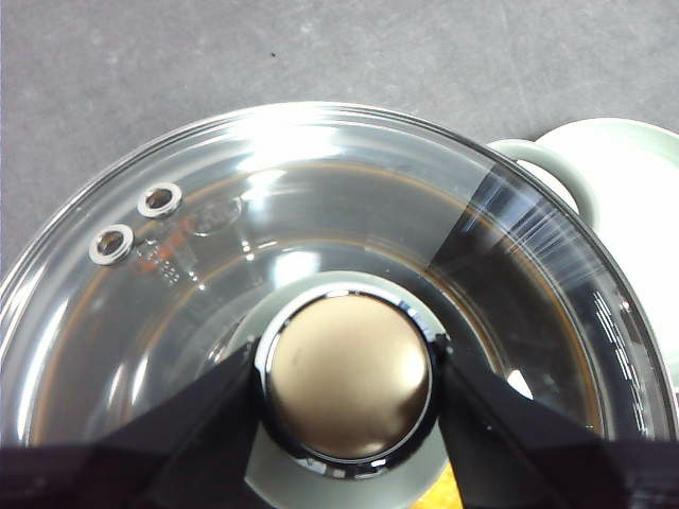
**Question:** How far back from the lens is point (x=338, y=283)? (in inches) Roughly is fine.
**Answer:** 4

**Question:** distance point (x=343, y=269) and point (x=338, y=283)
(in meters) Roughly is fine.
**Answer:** 0.09

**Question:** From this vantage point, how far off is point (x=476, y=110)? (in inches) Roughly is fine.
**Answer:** 15

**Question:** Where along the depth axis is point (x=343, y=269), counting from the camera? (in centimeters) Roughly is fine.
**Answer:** 21

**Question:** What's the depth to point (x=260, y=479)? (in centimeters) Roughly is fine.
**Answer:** 11

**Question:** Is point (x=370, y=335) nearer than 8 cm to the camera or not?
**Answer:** No.

